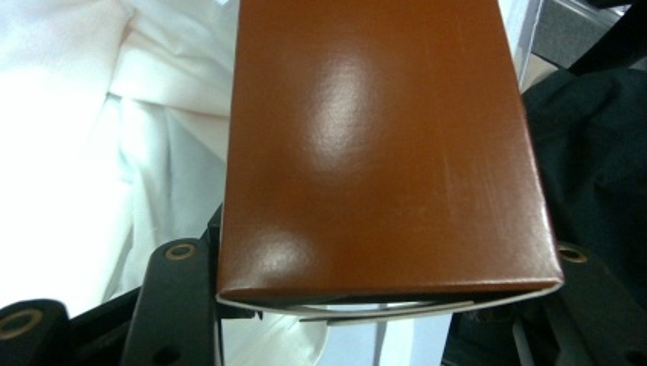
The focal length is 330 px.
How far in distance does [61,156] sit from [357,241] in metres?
0.230

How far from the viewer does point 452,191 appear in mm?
68

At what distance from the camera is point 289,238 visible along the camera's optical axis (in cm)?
6.6

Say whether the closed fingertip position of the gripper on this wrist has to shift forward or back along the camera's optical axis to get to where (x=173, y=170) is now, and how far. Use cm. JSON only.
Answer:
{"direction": "forward", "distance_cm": 11.0}

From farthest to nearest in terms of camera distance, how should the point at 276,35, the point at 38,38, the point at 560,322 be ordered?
the point at 38,38
the point at 276,35
the point at 560,322

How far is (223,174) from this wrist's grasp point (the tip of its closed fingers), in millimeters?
140

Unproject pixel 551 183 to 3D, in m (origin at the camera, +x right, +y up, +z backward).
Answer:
(0.236, 0.000, -0.341)

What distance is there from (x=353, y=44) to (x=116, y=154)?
0.671 ft

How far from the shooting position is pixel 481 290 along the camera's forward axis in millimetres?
62

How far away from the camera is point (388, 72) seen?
0.255 feet

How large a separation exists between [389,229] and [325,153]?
0.069 ft

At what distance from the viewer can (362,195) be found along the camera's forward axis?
68 mm

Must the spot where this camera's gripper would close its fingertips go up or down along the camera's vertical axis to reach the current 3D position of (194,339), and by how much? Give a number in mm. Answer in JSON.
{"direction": "down", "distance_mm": 18}

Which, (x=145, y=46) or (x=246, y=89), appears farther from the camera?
(x=145, y=46)

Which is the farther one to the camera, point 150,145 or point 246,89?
point 150,145

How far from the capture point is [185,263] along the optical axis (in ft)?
0.243

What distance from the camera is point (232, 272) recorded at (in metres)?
0.065

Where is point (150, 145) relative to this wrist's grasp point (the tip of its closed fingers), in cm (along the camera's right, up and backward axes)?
(-12.7, 3.3, -10.9)

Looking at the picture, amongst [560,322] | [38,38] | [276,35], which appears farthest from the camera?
[38,38]

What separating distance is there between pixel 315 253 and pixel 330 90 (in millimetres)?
37

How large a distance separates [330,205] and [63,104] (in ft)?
0.729

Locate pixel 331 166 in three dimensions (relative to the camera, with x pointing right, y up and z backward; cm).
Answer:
(0.2, 0.3, -7.1)

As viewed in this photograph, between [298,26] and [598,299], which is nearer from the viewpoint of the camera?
[598,299]

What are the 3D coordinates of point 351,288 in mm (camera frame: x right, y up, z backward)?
(5, -20, -63)

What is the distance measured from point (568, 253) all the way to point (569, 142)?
37.8 cm

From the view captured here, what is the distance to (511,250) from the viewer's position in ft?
0.208

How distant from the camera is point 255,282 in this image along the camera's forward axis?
6.4cm
